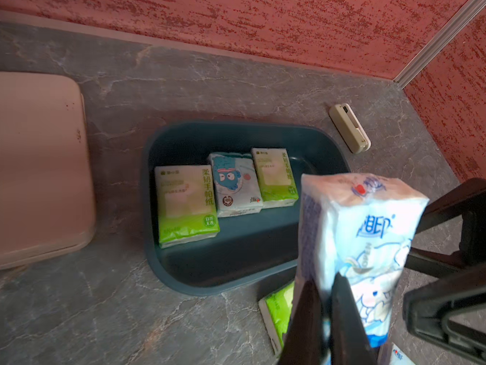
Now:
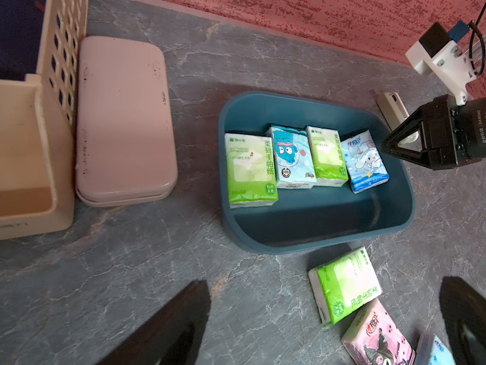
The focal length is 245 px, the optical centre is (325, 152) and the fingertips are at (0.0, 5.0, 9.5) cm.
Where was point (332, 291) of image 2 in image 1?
[282, 320]
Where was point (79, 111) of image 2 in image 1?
out of view
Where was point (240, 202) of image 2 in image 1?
[175, 240]
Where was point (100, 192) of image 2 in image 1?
out of view
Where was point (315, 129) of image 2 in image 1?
[260, 150]
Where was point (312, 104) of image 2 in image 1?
[253, 126]
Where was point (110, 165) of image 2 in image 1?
[5, 221]
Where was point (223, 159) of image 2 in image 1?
[152, 196]
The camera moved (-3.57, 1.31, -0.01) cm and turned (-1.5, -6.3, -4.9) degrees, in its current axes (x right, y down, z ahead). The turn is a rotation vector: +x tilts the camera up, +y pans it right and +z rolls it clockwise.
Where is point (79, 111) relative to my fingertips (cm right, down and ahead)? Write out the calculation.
Same point in image 1: out of view, so can't triangulate
Depth ≈ 20.9 cm
Right of the camera ≈ -21.1 cm
Down from the camera ≈ -3.3 cm
Offset = (right, down, depth) − fingertips = (-21.1, -3.3, 20.9) − (0.0, 5.0, 9.5) = (-21.1, -8.3, 11.4) cm
Between the fingers? no
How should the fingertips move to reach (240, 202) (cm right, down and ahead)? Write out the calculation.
Same point in image 1: (175, 240)
Lens distortion: small
Without the rotation = (175, 240) rotated by (1.5, 6.3, 4.9) degrees = (205, 217)
Parallax in x = 205 − 240 = -35 px
Pixels from centre = 205 − 325 = -120 px
Depth = (focal length × move right − pixels from centre × move ahead) ÷ parallax = (245 × (-3.57) − (-120) × (-0.01)) ÷ (-35) = (-874.65 − 1.2) ÷ (-35) = -875.85 ÷ (-35) = 25.0 cm
Right of the camera ≈ -8.7 cm
Down from the camera ≈ 4.8 cm
Offset = (right, down, depth) − fingertips = (-8.7, 4.8, 25.0) − (0.0, 5.0, 9.5) = (-8.7, -0.2, 15.5) cm
Between the fingers? no
